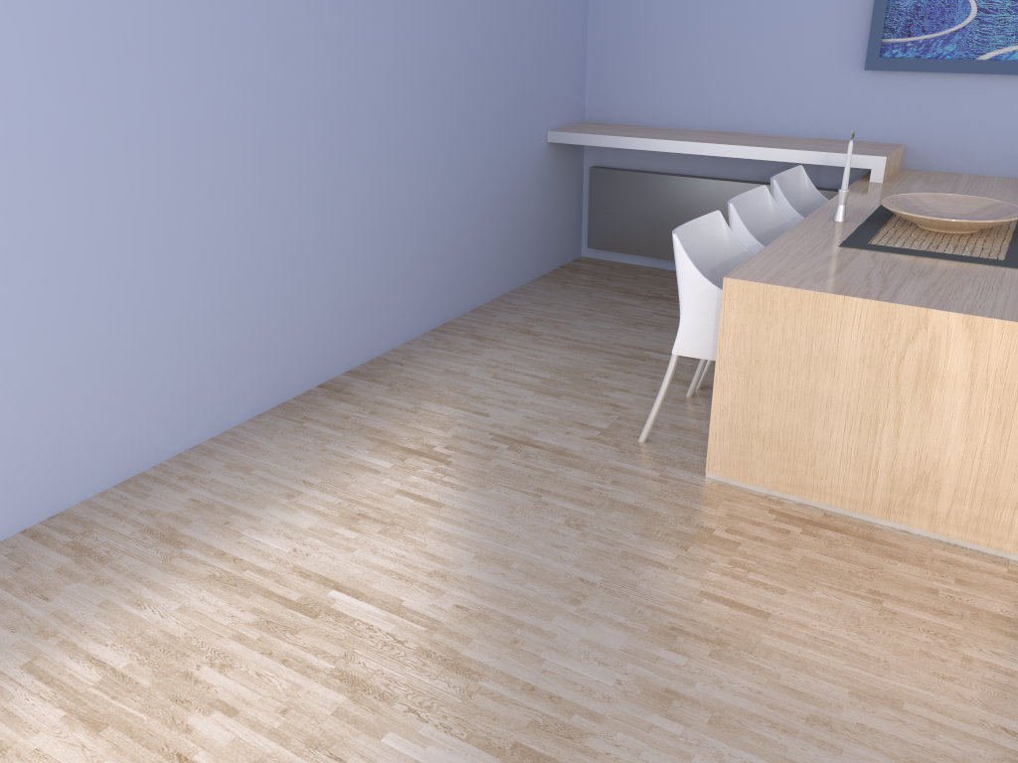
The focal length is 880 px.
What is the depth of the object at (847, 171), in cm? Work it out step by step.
Edge pixels: (852, 130), (840, 222)
Actual size ≈ 35.7 cm
Apparent size = √((852 − 840)² + (222 − 130)²) = 93 px
Depth = focal length × actual size ÷ apparent size = 880 × 35.7 ÷ 93 = 337.8 cm
